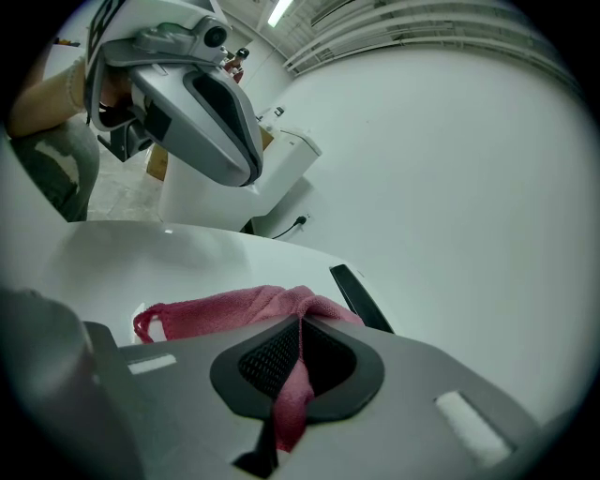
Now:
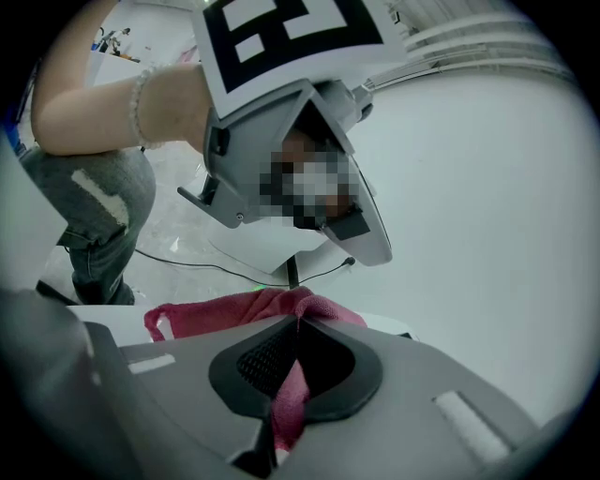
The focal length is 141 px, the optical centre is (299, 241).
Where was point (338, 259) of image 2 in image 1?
[291, 220]
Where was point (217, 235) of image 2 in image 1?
[169, 212]
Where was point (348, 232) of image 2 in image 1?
moved
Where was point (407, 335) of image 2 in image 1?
[343, 265]
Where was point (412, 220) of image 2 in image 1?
[357, 175]
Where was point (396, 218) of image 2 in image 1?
[342, 175]
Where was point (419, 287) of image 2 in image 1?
[365, 233]
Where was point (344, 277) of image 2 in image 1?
[297, 236]
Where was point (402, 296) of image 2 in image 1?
[350, 244]
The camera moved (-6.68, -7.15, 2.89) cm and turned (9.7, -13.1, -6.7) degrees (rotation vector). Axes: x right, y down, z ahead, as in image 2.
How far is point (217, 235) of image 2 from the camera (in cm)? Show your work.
In image 1: (169, 212)
Lens distortion: too large to triangulate
Depth by eye ≈ 64.0 cm
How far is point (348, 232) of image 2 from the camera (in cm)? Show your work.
In image 1: it moved, so can't triangulate
Depth by eye ≈ 9.9 cm
